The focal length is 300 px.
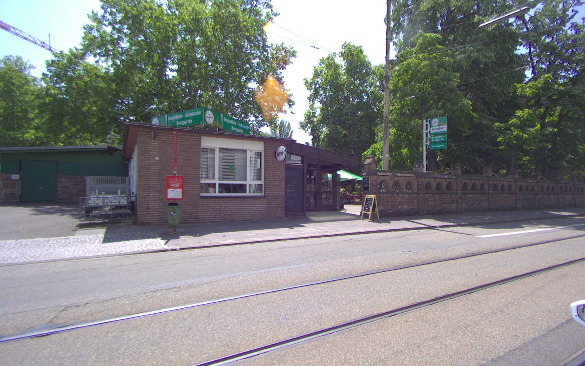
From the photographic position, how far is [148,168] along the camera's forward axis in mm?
10529

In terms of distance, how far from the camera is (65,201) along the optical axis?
1938cm

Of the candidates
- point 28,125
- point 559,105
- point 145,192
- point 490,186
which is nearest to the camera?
point 145,192

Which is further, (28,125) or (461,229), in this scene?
(28,125)

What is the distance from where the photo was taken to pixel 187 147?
11217 millimetres

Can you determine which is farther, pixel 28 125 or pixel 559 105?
pixel 28 125

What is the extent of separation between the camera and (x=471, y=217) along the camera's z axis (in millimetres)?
15090

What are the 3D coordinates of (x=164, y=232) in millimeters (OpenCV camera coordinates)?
(-3949, 1382, 9121)

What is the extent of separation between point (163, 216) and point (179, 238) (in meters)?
2.90

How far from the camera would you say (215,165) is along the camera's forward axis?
12.0 metres

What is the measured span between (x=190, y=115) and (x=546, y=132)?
28424mm

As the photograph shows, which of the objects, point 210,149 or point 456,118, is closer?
point 210,149

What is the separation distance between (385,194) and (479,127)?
1159 cm

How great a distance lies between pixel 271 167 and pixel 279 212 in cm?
195

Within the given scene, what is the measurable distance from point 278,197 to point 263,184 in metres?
0.89

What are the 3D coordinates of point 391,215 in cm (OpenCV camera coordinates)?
(473, 143, 1464)

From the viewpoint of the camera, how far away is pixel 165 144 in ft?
35.5

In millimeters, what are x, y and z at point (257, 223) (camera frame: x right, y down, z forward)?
(-1391, 1363, 11230)

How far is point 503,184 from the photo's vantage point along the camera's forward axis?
68.9ft

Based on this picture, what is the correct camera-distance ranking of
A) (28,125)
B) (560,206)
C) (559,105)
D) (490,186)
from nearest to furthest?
(490,186), (560,206), (559,105), (28,125)

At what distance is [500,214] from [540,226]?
520 centimetres

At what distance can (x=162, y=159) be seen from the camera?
1078cm

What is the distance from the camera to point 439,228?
37.4ft
